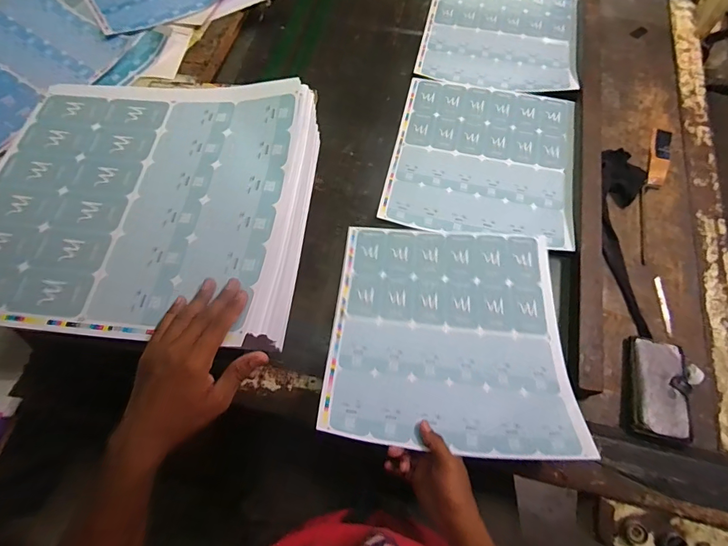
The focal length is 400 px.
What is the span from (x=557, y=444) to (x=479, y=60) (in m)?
0.84

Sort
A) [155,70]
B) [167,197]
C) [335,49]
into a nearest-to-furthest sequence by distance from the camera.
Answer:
[167,197] → [155,70] → [335,49]

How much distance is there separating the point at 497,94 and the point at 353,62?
13.65 inches

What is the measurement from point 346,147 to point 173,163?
1.335 feet

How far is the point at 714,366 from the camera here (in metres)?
0.65

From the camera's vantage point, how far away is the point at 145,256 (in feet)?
1.55

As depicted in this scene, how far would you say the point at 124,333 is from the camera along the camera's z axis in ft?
1.44

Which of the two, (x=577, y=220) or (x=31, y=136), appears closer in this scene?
(x=31, y=136)

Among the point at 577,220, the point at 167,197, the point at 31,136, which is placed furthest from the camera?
the point at 577,220

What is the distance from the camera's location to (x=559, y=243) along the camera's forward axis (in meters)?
0.73

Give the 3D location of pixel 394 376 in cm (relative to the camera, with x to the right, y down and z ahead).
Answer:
(4.4, 15.1, 58.9)

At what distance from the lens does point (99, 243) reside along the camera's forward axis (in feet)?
1.61

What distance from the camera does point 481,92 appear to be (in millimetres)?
902

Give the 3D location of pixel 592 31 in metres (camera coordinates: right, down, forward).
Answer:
(0.562, -0.594, 0.986)

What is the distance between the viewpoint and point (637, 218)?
76.4 centimetres

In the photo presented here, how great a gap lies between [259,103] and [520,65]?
0.68m

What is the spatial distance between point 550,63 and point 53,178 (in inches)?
39.42

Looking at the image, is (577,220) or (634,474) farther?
(577,220)

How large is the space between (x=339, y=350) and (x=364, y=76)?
67.3 centimetres

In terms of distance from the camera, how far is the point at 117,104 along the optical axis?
0.58 metres

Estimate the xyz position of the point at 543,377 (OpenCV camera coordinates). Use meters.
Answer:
(0.270, 0.157, 0.603)

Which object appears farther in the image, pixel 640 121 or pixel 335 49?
pixel 335 49

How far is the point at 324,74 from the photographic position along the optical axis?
0.95m
